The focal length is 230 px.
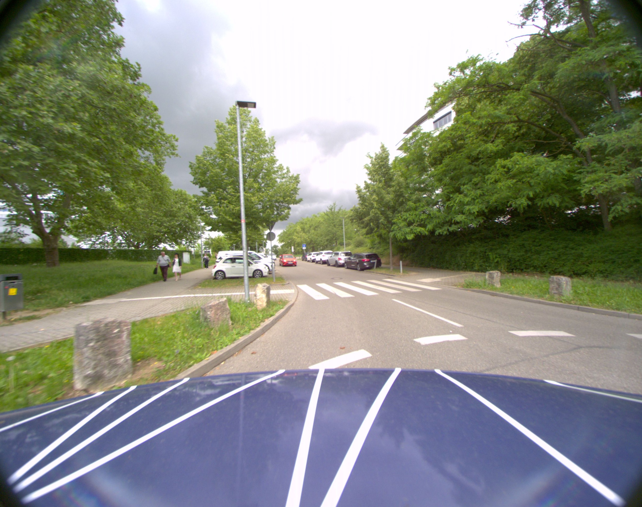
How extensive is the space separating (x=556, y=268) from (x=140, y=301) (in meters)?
17.2

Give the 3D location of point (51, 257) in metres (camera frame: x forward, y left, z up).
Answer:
(16.57, 19.93, -0.07)

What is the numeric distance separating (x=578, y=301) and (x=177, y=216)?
3739 cm

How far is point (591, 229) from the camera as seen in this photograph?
12.1 meters

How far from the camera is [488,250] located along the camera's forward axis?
40.3 feet

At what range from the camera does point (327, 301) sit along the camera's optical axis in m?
8.28

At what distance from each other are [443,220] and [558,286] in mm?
6599

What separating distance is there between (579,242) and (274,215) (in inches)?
559

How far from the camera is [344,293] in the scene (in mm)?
9689

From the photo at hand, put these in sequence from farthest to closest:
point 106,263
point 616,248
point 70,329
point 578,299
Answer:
1. point 106,263
2. point 616,248
3. point 578,299
4. point 70,329

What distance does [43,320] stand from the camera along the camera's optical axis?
6.00m

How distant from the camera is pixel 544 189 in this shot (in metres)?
9.17

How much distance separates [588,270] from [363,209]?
10376mm

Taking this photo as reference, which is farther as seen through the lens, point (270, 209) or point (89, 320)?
point (270, 209)

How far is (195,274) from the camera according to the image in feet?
59.6

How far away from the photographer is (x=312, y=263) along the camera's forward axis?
107 feet

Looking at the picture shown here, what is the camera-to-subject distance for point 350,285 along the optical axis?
12.0 meters

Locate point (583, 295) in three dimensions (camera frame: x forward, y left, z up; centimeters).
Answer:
(672, -779, -117)

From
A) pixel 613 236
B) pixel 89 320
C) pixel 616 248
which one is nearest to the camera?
pixel 89 320

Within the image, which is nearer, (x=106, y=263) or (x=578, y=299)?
(x=578, y=299)

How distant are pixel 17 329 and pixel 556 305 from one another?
1393cm

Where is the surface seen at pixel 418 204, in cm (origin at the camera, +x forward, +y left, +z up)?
(1396, -596, 317)

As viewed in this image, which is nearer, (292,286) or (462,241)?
(292,286)
